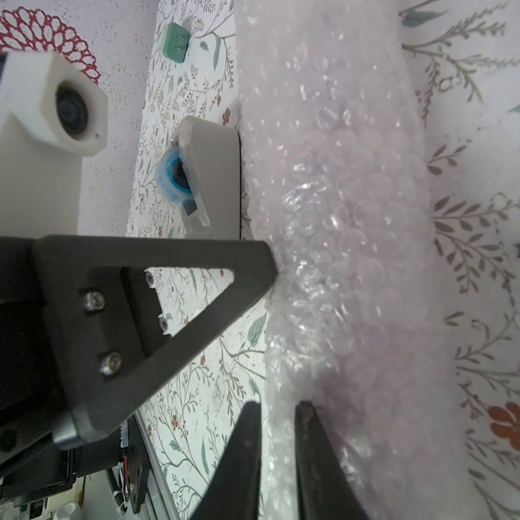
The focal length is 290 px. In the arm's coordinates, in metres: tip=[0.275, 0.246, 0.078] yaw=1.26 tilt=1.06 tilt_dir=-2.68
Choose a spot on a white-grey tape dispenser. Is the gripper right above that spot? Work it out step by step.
White-grey tape dispenser: pixel (209, 180)
Spot straight below the gripper: (287, 418)
Error right in the image ≈ -0.132 m
Error up in the image ≈ 0.136 m
Image right, in the arm's axes = (cos(yaw), sin(yaw)) = (cos(1.26), sin(1.26)) = (0.306, 0.952)
Image up, in the arm's axes = (-sin(yaw), cos(yaw)) = (-0.952, 0.306)
Move = error right × image right + error up × image up = -0.132 × (0.306, 0.952) + 0.136 × (-0.952, 0.306) = (-0.170, -0.084) m
Target = tip + move = (0.275, 0.246) + (-0.170, -0.084) = (0.105, 0.162) m
Length of the move = √((-0.170)² + (-0.084)²) = 0.190 m
Lined up (within 0.02 m)? 0.190 ≥ 0.02, so no
